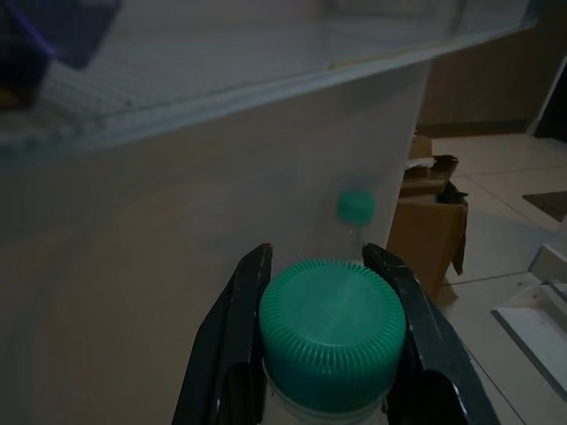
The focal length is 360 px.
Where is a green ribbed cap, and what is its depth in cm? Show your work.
Location: (333, 319)
Edge pixels: (262, 336), (403, 336)
Size in the image = 403 - 262 = 141 px
Actual size: about 2.7 cm
Distance = focal length * actual size / size in the image = 360 * 2.7 / 141 = 6.9 cm
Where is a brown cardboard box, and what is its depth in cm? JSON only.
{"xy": [438, 219], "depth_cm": 79.4}
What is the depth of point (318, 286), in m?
0.076
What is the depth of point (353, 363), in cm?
6.2
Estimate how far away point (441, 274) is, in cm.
83.3
